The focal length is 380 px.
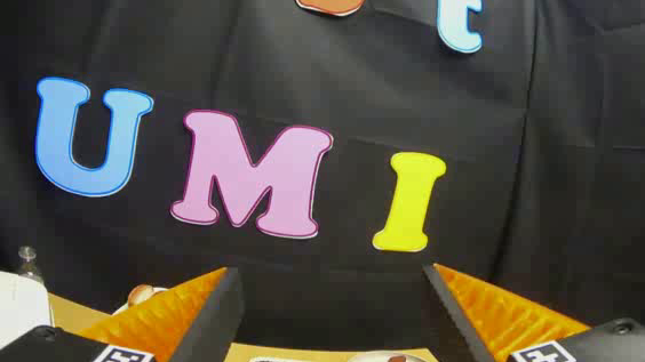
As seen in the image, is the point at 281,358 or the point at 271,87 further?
the point at 271,87

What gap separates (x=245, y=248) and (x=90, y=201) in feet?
1.415

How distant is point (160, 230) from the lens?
0.870 m

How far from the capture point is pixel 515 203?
0.999 metres

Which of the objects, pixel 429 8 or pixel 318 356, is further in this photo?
pixel 429 8

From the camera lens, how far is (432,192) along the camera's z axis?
97.0 cm

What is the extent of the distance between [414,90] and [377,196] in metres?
0.340

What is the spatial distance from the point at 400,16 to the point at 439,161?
48.0cm

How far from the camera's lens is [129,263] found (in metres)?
0.861

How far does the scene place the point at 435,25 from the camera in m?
0.939

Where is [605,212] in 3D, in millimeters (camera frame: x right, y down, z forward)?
(707, 140, 730)

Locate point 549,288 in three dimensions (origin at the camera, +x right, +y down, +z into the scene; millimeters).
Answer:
(604, 373, 833)

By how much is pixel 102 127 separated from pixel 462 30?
1.059 meters

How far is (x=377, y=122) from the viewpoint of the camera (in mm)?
928

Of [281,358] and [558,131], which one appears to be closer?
[281,358]

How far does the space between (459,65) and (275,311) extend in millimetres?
935

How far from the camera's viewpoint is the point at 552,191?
2.942 feet

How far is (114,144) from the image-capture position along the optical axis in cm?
81.6

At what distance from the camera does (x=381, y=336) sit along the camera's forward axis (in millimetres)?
993

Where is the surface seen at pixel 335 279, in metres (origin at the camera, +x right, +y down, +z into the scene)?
(0.033, 0.300, 0.948)

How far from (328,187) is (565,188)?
65.5cm
